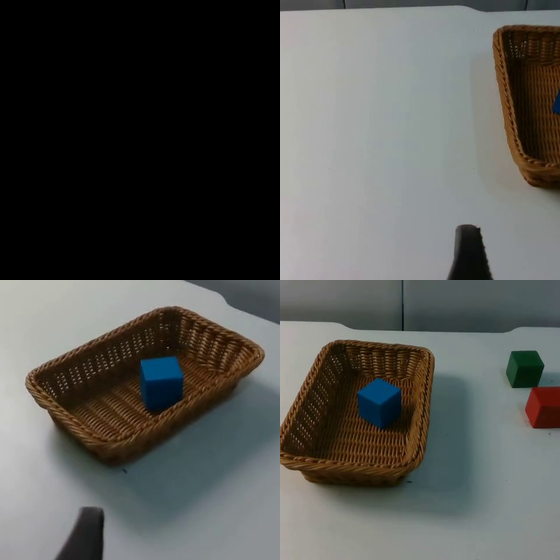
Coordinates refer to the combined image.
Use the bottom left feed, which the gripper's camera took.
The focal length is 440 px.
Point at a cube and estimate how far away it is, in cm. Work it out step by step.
Position in the image: (161, 382)
Endpoints: (140, 386), (182, 382)
Apparent span = √((182 − 140)² + (386 − 382)²) = 42 px
Actual span ≈ 5.8 cm
Depth = focal length × actual span / apparent span = 440 × 5.8 / 42 = 60.8 cm
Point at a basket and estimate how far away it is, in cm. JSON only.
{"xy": [82, 389], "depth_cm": 64.0}
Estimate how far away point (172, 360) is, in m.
0.602
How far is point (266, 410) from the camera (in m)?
0.602
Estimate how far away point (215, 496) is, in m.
0.506
